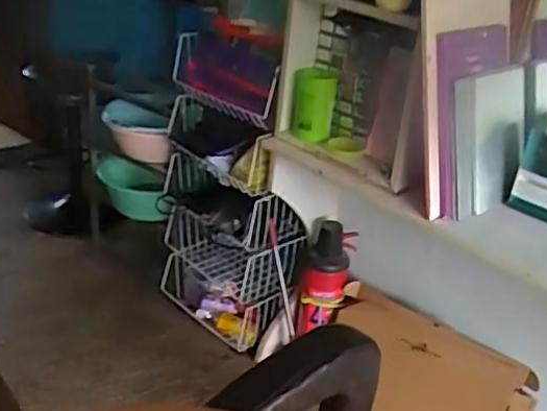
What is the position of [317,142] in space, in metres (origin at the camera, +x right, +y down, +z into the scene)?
(0.108, -0.156, 1.572)

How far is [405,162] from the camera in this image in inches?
54.44

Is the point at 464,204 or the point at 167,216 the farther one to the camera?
the point at 167,216

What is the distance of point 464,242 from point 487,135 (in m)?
0.244

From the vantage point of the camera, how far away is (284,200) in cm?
173.5

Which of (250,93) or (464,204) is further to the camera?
(250,93)

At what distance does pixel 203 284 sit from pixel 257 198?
460mm

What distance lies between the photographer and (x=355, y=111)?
1.554 metres

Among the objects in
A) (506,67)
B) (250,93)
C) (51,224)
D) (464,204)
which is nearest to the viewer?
(464,204)

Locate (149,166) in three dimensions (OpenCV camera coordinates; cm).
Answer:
(-38.6, -12.2, 200.8)

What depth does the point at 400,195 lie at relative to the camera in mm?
1423

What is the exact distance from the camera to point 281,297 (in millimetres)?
1909

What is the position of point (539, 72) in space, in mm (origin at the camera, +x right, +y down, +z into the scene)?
(653, -327, 1544)

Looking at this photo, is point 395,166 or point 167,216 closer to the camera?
point 395,166

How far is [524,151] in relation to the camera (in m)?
1.408

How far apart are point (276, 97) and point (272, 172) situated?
19.2cm

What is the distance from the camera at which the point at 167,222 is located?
2.012 m

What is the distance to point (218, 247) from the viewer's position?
74.41 inches

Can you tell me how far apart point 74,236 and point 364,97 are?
4.731 ft

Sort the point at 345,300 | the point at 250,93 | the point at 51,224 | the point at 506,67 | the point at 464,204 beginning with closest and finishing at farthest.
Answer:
1. the point at 464,204
2. the point at 506,67
3. the point at 250,93
4. the point at 345,300
5. the point at 51,224

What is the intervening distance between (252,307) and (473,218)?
0.768 m

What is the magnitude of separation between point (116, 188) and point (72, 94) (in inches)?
17.16

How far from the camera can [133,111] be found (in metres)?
2.029
